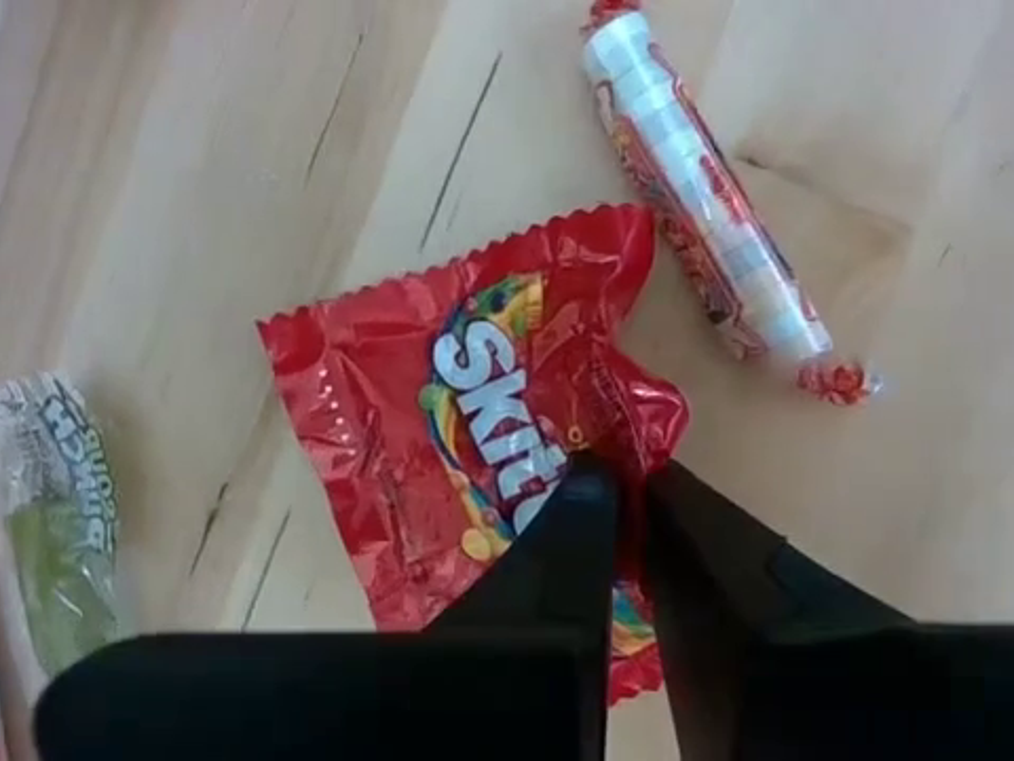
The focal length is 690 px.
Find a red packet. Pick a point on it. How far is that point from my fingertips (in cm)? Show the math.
Where the fingertips would meet: at (641, 493), depth ≈ 10.9 cm
Red packet: at (455, 373), depth ≈ 10.6 cm
Forward = object depth - fingertip depth = 10.6 - 10.9 = -0.3 cm
Right of the fingertips ≈ -2.9 cm
Down from the fingertips ≈ -1.9 cm
Straight-line distance = sqrt(forward^2 + right^2 + down^2) = sqrt((-0.3)^2 + (-2.9)^2 + (-1.9)^2) = 3.5 cm
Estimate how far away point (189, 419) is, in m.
0.117
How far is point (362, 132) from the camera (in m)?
0.114
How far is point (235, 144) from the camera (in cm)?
11.4
